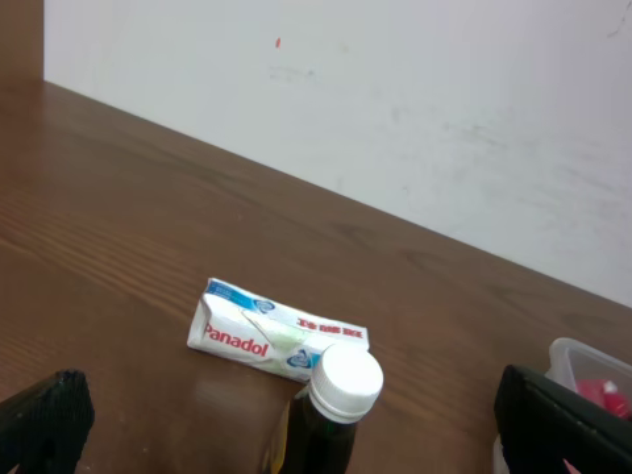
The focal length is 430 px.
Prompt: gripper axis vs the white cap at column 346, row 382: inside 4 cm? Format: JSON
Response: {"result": false}

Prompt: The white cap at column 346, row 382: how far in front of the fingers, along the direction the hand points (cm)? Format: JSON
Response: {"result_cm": 6.6}

